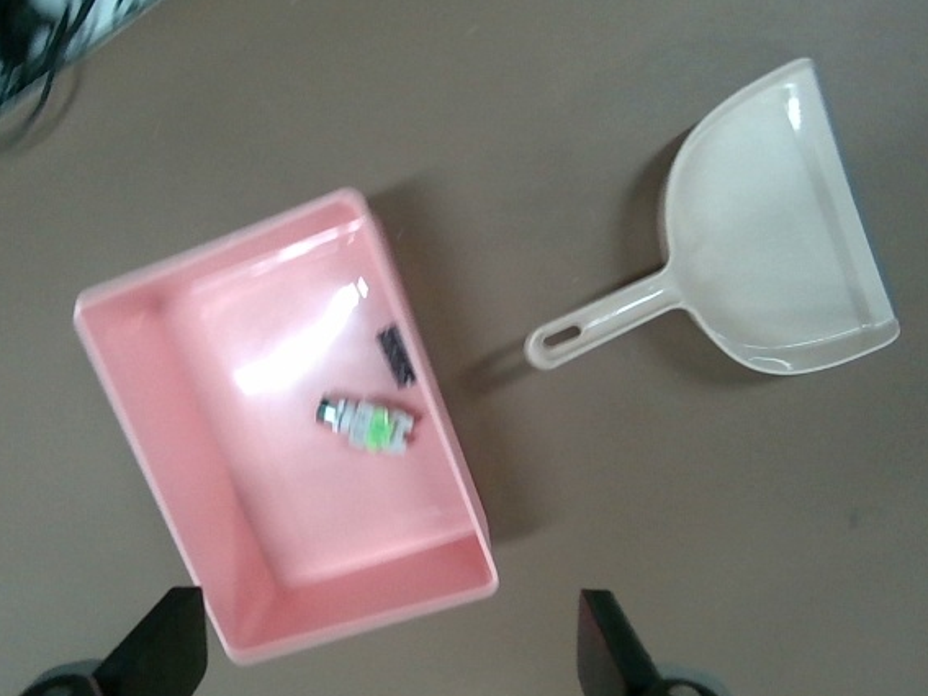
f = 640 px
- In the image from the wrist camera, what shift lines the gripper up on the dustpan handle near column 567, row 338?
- Just 13 cm right and 7 cm up.
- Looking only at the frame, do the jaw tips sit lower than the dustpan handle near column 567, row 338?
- Yes.
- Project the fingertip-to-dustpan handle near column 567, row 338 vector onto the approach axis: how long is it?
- 39 cm from the fingertips.
